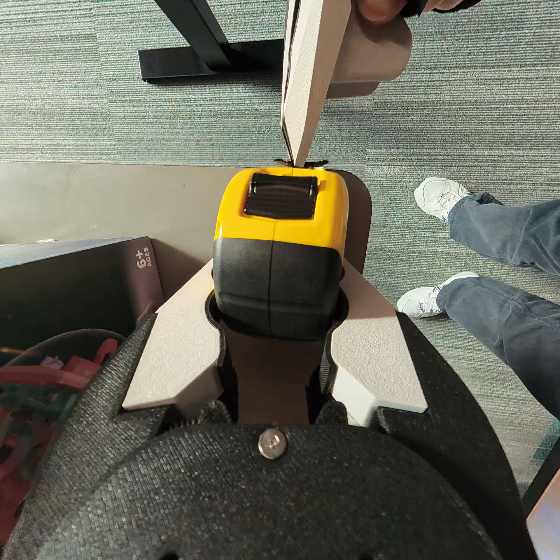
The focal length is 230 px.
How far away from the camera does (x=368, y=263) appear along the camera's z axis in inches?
35.21

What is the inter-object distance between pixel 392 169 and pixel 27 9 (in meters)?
1.325

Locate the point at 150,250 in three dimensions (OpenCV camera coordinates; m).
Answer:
(-0.094, -0.021, 0.171)

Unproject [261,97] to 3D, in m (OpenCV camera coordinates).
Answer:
(-0.060, -0.598, 0.769)

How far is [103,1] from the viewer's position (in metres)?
0.745

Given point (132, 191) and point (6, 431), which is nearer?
point (6, 431)

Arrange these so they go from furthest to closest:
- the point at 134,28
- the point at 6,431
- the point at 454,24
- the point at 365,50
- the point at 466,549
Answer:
the point at 134,28
the point at 454,24
the point at 365,50
the point at 6,431
the point at 466,549

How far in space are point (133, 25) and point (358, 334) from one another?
1.182m

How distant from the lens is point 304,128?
0.121 meters

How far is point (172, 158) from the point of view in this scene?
0.870 m

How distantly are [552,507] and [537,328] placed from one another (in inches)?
49.64

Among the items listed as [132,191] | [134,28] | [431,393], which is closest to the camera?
[431,393]

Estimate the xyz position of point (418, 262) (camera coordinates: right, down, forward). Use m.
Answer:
(0.512, -0.063, 0.866)

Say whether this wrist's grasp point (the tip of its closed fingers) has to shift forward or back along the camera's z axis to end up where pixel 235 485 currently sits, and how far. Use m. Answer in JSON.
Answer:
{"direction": "back", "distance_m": 0.108}

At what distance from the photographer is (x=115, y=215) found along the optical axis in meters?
0.170

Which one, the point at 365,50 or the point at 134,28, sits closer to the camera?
the point at 365,50

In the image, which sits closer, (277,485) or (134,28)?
(277,485)

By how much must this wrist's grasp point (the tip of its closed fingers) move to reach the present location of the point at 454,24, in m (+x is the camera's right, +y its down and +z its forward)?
(0.483, -0.694, 0.497)

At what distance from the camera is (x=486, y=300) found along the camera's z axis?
0.616 metres

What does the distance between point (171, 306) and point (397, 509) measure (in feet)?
0.291

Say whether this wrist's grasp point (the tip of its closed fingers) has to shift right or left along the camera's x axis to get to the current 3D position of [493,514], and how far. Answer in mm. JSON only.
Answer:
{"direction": "right", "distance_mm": 40}

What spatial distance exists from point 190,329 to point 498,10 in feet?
3.634

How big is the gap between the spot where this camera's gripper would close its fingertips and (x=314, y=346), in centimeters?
7.2

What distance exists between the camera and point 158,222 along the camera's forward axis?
0.168 m

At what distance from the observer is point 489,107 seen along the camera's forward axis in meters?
0.695

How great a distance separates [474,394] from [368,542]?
1350mm

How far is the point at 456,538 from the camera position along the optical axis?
38mm
